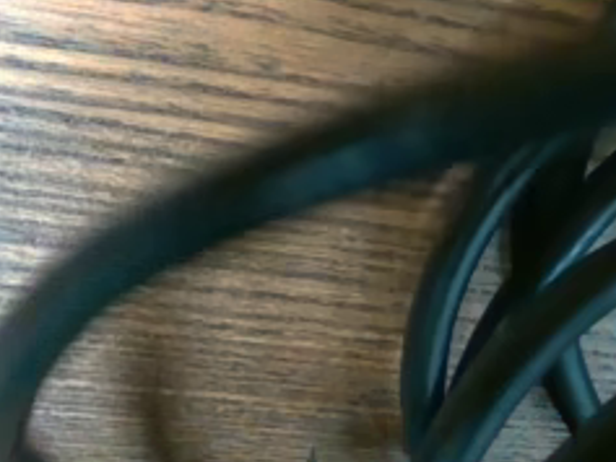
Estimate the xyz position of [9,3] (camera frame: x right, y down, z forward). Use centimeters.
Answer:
(-3.1, -2.4, 9.0)

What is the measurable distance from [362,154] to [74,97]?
1.29 inches

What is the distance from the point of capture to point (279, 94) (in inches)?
3.80

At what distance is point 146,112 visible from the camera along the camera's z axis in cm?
9.5

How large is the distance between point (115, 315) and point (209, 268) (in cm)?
1.2

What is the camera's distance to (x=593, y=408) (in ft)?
0.355

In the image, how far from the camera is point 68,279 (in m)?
0.100

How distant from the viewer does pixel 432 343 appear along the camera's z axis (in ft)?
0.341

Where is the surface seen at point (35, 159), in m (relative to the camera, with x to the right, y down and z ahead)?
(-0.030, -0.008, 0.096)

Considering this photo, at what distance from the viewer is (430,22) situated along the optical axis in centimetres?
9.6

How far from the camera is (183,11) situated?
0.303 feet

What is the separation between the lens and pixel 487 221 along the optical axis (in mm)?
98

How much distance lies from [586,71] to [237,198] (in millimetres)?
43

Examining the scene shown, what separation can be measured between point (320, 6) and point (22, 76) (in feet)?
0.109

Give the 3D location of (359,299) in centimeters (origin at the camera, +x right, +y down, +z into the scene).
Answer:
(0.7, 0.9, 10.6)

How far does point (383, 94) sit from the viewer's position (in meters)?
0.098

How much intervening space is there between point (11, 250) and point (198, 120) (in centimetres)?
2.6
